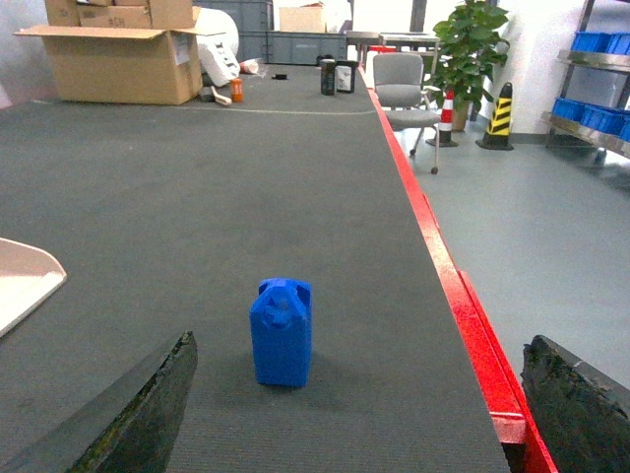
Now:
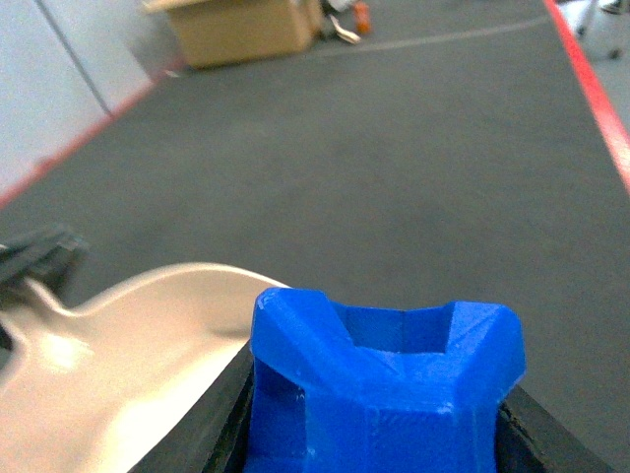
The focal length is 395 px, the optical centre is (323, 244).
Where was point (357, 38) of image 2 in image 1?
[230, 102]
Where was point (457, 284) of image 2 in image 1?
[281, 237]
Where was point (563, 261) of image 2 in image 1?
[359, 227]
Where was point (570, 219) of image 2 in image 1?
[368, 207]
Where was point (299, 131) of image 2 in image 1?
[166, 149]
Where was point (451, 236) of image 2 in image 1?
[282, 213]
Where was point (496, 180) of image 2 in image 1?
[322, 187]
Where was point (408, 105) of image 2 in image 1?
[263, 144]
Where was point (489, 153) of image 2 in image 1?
[320, 173]
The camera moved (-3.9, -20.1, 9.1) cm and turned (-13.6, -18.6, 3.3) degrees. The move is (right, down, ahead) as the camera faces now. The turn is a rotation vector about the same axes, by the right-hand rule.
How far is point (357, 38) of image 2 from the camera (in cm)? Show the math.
Match in image 1: (230, 102)
Lens distortion: small
With the camera's turn undone = (230, 102) rotated by (13.6, 18.6, -3.3) degrees = (346, -8)
Shift in y = -8 − 38 = -46 px
Pixels from centre = -8 − 244 = -252 px
Depth = (focal length × move down − pixels from centre × move ahead) / shift = (395 × (-20.1) − (-252) × 9.1) / (-46) = (-7939.5 − (-2293.2)) / (-46) = -5646.3 / (-46) = 122.7 cm
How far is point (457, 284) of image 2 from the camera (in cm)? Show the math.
Match in image 1: (281, 237)
Lens distortion: small
With the camera's turn undone = (281, 237) rotated by (13.6, 18.6, -3.3) degrees = (409, 138)
Shift in y = 138 − 284 = -146 px
Pixels from centre = 138 − 244 = -106 px
Depth = (focal length × move down − pixels from centre × move ahead) / shift = (395 × (-20.1) − (-106) × 9.1) / (-146) = (-7939.5 − (-964.6)) / (-146) = -6974.9 / (-146) = 47.8 cm
